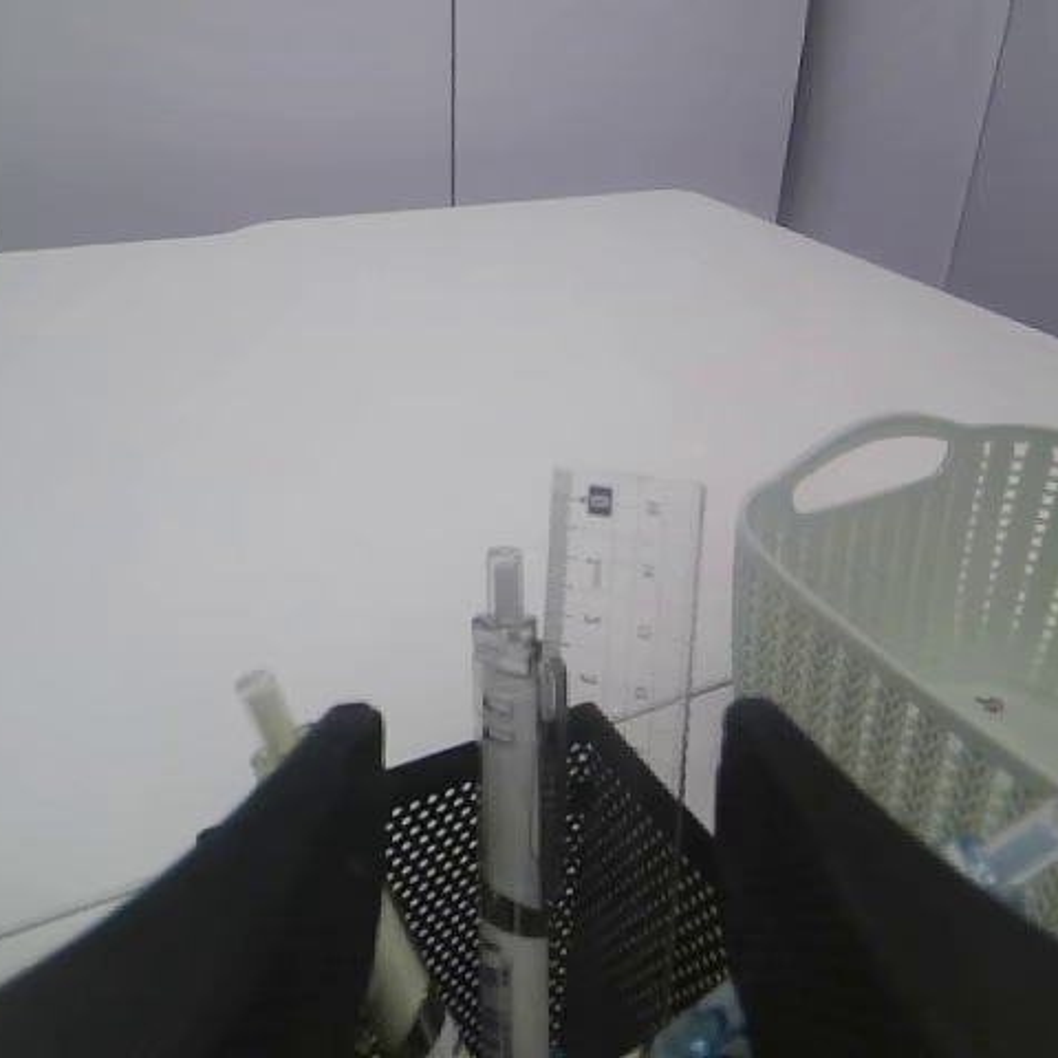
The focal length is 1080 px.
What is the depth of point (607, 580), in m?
0.178
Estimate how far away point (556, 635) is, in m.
0.182
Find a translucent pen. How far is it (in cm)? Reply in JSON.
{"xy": [503, 770], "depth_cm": 17.5}
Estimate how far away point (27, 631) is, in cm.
38.3
